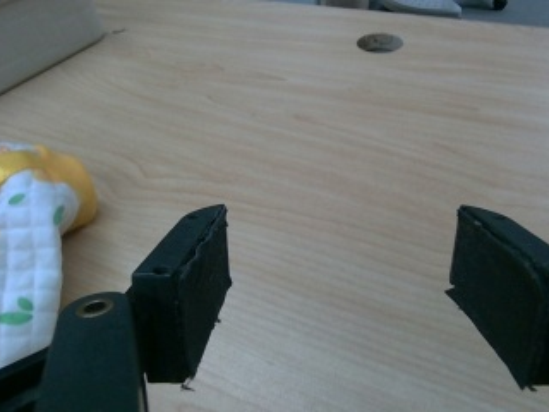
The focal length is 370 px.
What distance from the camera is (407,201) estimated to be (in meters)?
0.232

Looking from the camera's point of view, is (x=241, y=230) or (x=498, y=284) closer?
(x=498, y=284)

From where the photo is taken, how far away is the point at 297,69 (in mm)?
369

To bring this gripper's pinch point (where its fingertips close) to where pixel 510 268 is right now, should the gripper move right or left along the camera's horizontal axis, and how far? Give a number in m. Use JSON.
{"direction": "right", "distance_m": 0.029}

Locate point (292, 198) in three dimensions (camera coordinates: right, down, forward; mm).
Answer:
(13, -5, 248)

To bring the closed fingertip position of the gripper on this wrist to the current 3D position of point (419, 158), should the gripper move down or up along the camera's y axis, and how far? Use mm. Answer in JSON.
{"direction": "up", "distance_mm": 40}

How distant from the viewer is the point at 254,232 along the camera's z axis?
23.3cm

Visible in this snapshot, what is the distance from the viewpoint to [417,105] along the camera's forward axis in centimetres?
30.3

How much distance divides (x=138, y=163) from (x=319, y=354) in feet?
0.664

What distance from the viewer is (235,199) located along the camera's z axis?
25.5 cm

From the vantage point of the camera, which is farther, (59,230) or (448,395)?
(59,230)

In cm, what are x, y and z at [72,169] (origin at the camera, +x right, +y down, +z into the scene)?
(-12.5, -2.3, 24.4)

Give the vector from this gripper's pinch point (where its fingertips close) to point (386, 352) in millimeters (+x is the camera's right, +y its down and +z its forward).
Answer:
(34, 63, 60)

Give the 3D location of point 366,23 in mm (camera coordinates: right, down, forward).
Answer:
(108, -215, 429)

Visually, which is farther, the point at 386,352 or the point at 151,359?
the point at 386,352

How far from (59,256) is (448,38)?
15.77 inches

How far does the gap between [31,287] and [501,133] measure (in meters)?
0.311

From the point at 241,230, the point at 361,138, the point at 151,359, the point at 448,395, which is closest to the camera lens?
the point at 151,359

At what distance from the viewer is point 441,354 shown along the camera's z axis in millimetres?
166

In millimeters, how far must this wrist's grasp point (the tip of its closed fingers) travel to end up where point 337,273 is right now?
99

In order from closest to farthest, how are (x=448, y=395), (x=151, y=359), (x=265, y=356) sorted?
1. (x=151, y=359)
2. (x=448, y=395)
3. (x=265, y=356)

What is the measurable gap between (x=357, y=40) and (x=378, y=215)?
253mm

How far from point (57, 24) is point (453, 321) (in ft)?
1.565

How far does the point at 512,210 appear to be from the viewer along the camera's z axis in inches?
8.51

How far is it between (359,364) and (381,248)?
0.225 ft

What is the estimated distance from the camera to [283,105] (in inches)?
12.87

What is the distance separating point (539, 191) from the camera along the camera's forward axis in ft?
0.731
